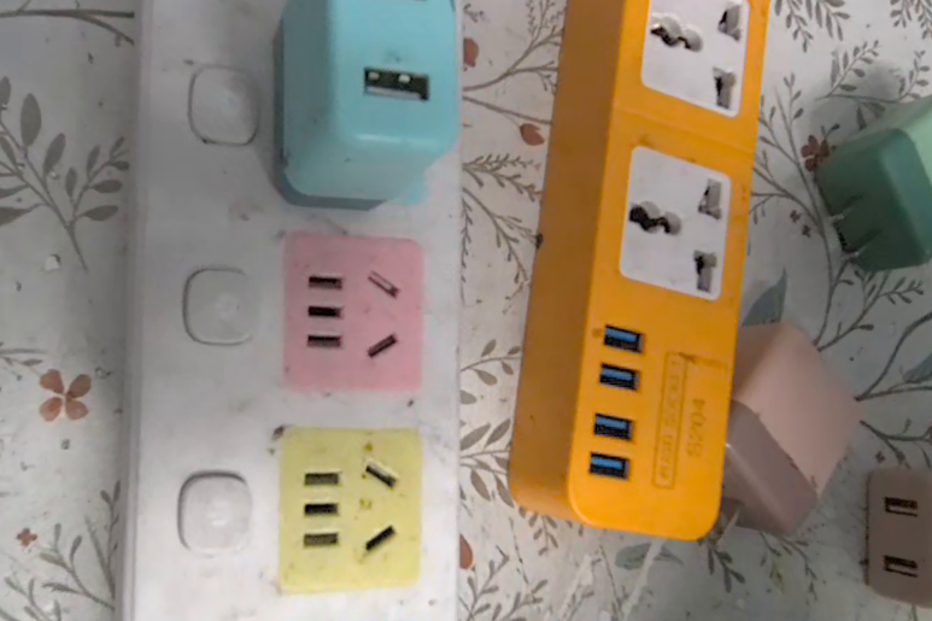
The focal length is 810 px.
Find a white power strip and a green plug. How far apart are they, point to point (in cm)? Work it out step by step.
White power strip: pixel (214, 411), depth ≈ 17.7 cm
Green plug: pixel (903, 179), depth ≈ 25.8 cm
Difference across the image ≈ 21.3 cm
Depth difference = 25.8 - 17.7 = 8.1 cm
Total distance = sqrt(difference across the image^2 + depth difference^2) = sqrt(21.3^2 + 8.1^2) = 22.8 cm
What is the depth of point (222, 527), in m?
0.17
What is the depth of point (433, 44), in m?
0.15
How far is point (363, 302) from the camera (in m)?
0.19
